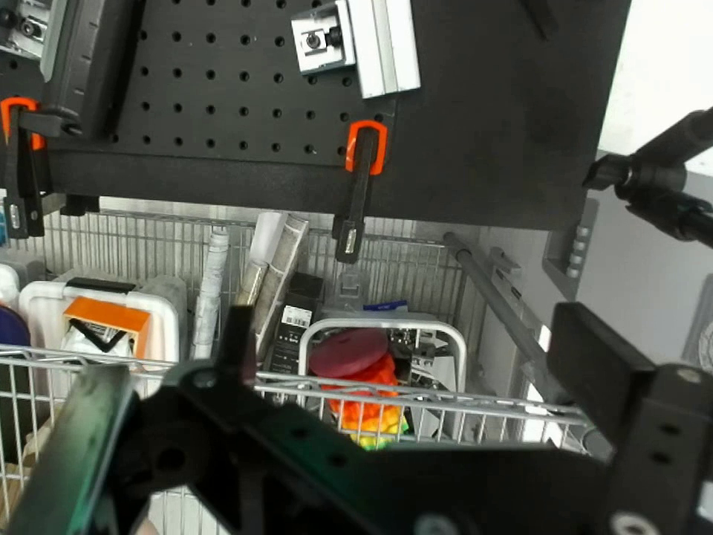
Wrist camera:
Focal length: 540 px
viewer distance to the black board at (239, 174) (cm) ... 43.5
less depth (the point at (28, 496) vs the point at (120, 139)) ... point at (28, 496)
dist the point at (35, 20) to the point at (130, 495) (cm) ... 40.2
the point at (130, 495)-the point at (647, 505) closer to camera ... point at (647, 505)
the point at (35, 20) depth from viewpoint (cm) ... 37.7
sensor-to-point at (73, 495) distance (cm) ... 7.8
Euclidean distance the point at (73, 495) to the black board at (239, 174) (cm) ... 37.7
